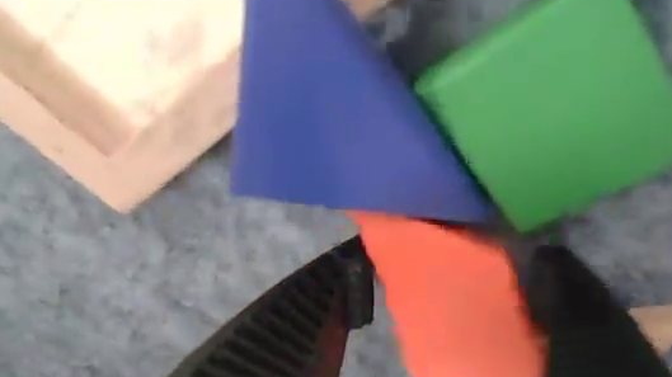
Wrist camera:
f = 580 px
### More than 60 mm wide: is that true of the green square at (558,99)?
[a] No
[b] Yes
[a] No

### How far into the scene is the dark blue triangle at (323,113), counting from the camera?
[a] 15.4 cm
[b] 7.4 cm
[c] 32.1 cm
[b] 7.4 cm

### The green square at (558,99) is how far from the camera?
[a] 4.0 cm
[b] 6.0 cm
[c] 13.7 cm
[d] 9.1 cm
[d] 9.1 cm

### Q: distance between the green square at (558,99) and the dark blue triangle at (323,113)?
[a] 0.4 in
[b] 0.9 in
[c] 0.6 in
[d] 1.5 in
[d] 1.5 in

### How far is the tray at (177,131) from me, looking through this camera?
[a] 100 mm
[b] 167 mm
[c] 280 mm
[a] 100 mm

